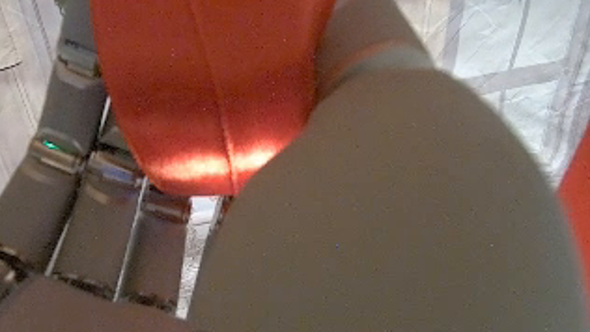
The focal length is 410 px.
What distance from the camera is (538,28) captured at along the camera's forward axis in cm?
71.4

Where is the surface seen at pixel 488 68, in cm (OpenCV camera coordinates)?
(26.6, -12.7, 71.7)

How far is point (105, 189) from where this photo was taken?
9.6 cm

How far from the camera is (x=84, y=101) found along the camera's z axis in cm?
9.5

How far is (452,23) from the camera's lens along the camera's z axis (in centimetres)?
66.4

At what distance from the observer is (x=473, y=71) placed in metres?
0.711

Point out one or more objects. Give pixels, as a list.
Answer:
- ribbon (217, 6)

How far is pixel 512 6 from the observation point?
68.3 cm

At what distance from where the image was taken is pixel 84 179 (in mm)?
94

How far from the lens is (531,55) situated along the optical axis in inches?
28.76

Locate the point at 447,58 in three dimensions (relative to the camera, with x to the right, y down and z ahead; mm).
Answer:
(203, -137, 686)

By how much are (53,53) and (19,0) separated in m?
0.065
